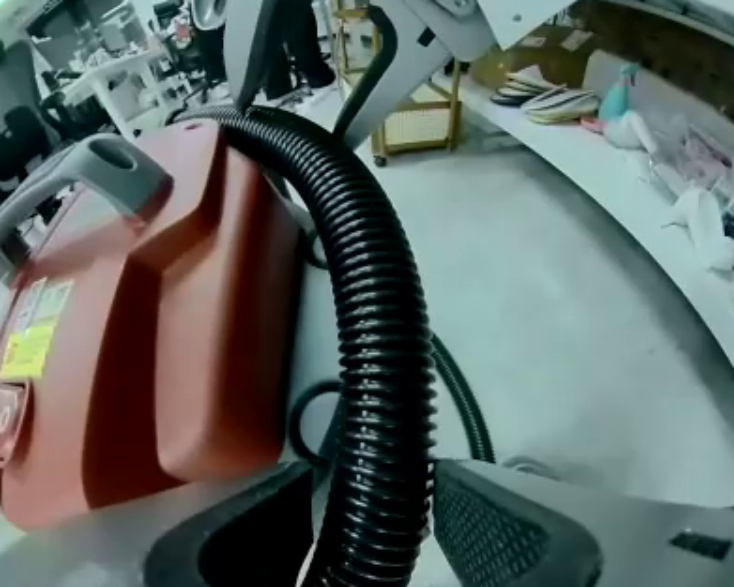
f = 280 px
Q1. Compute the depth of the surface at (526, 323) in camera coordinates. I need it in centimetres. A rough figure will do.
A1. 52 cm

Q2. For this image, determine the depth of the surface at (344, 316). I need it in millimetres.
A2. 111 mm

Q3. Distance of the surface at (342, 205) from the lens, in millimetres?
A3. 122 mm

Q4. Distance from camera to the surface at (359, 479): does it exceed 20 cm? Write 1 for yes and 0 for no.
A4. 0

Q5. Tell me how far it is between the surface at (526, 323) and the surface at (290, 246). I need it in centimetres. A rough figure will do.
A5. 51 cm

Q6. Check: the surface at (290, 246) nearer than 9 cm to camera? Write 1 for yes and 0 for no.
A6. 0

